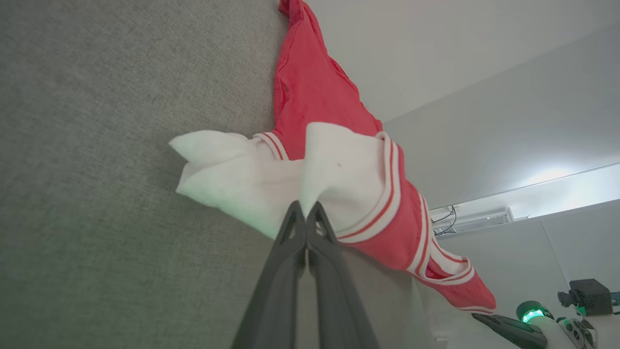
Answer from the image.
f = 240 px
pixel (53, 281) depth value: 87 millimeters
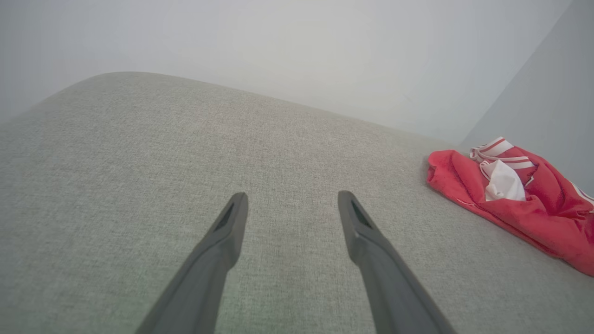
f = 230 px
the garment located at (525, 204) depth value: 246 millimeters
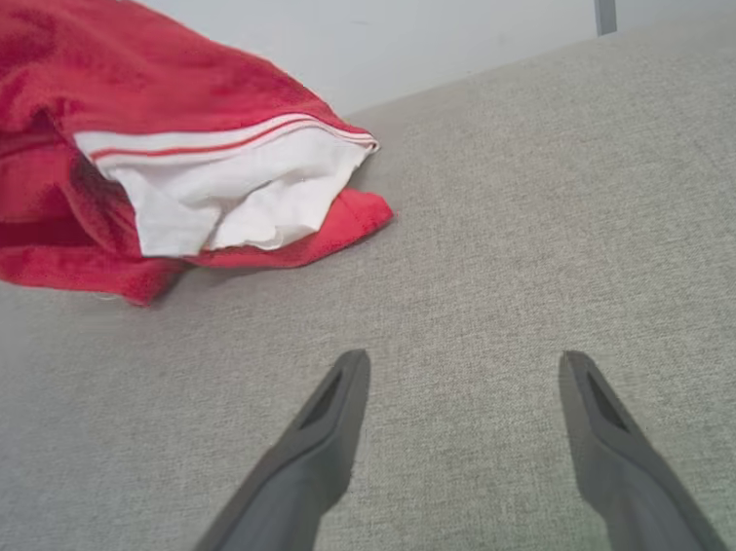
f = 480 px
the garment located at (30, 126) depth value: 251 millimeters
